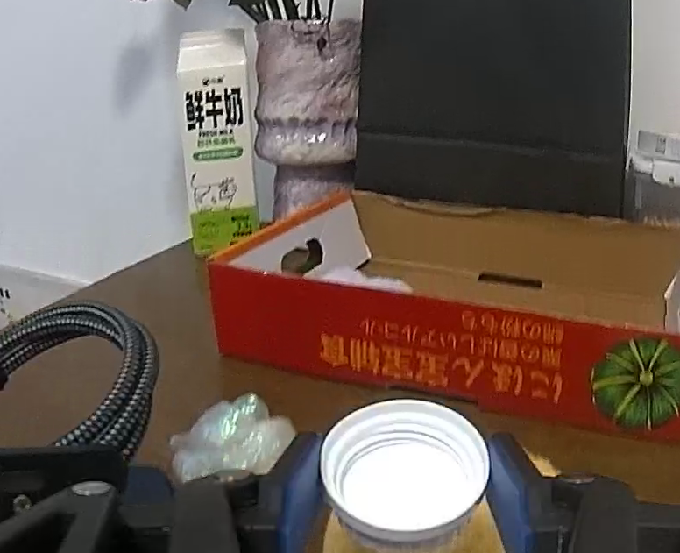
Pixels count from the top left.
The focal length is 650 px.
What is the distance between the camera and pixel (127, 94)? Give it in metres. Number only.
0.893
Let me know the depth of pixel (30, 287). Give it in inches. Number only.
44.9
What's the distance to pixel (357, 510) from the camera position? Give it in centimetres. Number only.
12.1
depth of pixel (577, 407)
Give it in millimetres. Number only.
350
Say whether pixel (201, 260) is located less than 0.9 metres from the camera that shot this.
Yes
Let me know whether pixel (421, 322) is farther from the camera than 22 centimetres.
Yes
